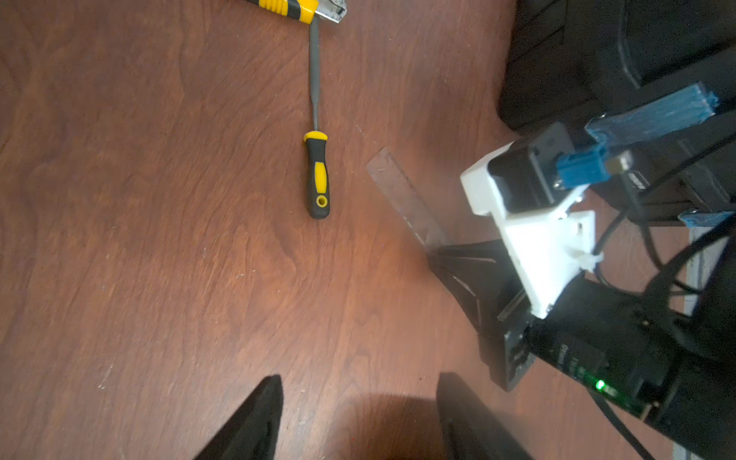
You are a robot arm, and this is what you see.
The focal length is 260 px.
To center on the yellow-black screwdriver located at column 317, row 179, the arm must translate left.
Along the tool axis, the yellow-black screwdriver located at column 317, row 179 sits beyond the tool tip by 12.5cm.
